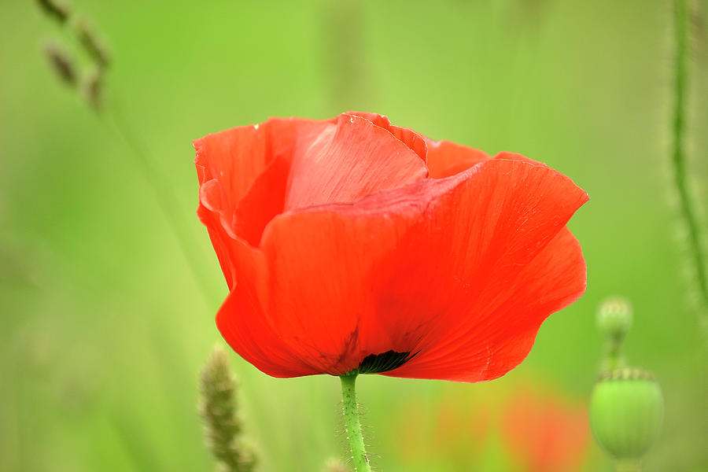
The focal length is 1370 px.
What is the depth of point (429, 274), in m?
0.249
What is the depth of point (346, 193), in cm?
26.4
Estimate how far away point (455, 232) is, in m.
0.248
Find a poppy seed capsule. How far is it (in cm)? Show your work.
Location: (626, 412)
Opposite edges: (623, 460), (629, 368)
Size in the image = √((629 − 623)² + (460 − 368)²) = 92 px
Actual size ≈ 1.8 cm
Distance = focal length × actual size / size in the image = 1370 × 1.8 / 92 = 26.8 cm
